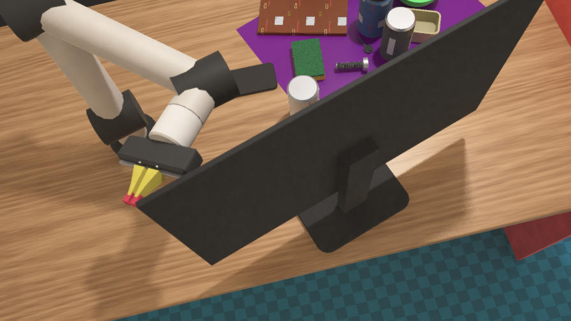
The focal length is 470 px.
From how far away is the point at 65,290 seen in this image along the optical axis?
96.4 centimetres

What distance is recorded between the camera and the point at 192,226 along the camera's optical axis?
660 millimetres

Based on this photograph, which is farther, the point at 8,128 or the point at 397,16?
the point at 8,128

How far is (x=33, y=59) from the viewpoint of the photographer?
119.7cm

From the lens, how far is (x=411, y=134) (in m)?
0.851

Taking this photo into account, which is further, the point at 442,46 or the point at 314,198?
the point at 314,198

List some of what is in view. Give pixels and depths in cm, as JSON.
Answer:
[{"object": "bolt", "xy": [354, 64], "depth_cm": 109.3}, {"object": "can", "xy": [302, 93], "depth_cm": 95.7}, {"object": "monitor", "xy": [341, 145], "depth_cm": 70.7}, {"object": "key", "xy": [366, 47], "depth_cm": 112.8}]

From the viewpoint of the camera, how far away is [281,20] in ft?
3.834

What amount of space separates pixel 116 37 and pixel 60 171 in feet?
1.497

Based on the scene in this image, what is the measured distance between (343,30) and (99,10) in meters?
0.649

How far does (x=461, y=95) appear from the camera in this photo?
2.683 feet

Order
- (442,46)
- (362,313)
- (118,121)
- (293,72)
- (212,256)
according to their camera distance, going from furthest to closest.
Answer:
(362,313) → (293,72) → (118,121) → (212,256) → (442,46)

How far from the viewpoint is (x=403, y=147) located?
895 millimetres

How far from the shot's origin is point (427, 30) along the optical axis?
113.3 cm

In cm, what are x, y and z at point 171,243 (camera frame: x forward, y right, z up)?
(98.5, -24.0, -17.5)

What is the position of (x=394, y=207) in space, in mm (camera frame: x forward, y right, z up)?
(967, 225, -97)

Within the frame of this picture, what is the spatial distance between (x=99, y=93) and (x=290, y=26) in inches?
19.67

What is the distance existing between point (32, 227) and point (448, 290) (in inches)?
50.61
